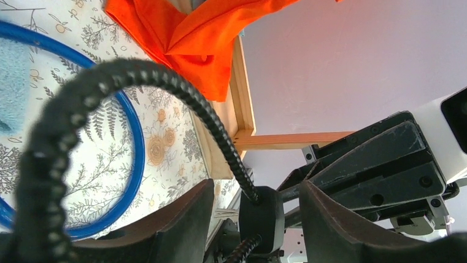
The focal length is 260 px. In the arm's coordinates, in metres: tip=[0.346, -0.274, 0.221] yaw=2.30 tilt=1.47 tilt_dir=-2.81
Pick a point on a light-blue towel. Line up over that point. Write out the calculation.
Light-blue towel: pixel (14, 51)
Spot straight below the gripper: left of the picture
Offset right in the picture ≈ -0.023 m (measured parallel to the ground, though from here the point appears right of the landing spot)
Offset up in the picture ≈ 0.105 m
Picture right, in the arm's axes = (cos(yaw), sin(yaw)) = (cos(2.30), sin(2.30)) = (-0.666, 0.746)
Picture up, in the arm's axes = (-sin(yaw), cos(yaw)) = (-0.746, -0.666)
Move = offset right · picture right + offset up · picture up = -0.023 · (-0.666, 0.746) + 0.105 · (-0.746, -0.666) = (-0.063, -0.087) m
Target = tip + move = (0.346, -0.274) + (-0.063, -0.087) = (0.283, -0.361) m
Length of the move = √((-0.063)² + (-0.087)²) = 0.107 m
Already lined up (within 0.02 m)? 0.107 ≥ 0.02, so no
